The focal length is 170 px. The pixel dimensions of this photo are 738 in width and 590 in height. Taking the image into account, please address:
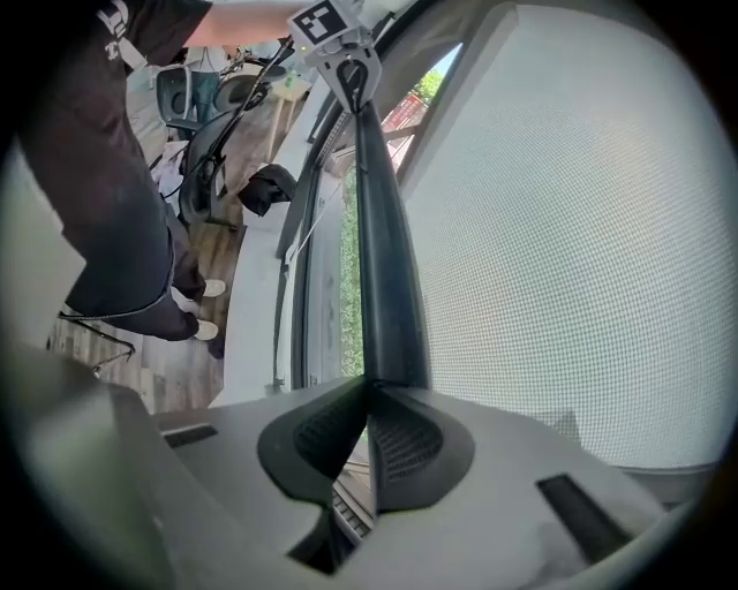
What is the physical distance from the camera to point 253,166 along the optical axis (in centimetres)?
128.1

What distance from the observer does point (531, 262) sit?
0.200 metres

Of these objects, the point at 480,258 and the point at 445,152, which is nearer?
the point at 480,258

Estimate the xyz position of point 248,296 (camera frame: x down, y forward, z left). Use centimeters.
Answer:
(3.9, 102.1, 80.1)

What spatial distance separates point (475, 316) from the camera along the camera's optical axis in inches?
11.89

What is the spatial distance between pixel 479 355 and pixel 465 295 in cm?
12.2

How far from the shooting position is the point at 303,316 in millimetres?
393

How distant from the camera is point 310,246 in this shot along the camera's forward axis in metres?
0.456

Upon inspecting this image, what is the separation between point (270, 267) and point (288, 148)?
60.69 inches

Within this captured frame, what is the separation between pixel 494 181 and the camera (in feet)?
0.817

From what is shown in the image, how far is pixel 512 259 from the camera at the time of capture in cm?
23.1

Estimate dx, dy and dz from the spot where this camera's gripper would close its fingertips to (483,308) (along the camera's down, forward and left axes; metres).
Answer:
(-0.021, 0.179, -0.217)

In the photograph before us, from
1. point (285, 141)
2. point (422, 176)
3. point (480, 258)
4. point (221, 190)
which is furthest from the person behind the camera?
point (285, 141)

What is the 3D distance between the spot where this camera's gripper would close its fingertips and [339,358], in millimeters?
339

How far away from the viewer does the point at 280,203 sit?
973 millimetres

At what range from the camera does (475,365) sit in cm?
28.7

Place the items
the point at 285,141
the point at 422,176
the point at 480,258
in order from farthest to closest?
1. the point at 285,141
2. the point at 422,176
3. the point at 480,258

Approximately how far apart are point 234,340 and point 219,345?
11.4 centimetres

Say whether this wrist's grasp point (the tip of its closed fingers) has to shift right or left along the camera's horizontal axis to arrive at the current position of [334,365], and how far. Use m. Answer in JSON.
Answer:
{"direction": "left", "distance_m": 0.076}

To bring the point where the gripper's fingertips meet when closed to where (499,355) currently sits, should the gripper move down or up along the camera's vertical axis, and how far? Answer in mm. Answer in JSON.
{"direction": "down", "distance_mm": 55}

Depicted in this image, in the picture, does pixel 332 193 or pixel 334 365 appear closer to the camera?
pixel 334 365

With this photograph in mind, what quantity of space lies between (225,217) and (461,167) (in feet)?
5.118

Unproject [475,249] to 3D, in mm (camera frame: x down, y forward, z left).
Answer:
(-81, 306, -208)

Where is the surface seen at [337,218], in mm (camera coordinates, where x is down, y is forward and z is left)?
(-232, 528, 102)

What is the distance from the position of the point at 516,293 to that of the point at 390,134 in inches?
21.97

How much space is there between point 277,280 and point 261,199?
0.545 metres

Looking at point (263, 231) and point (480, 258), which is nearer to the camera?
point (480, 258)
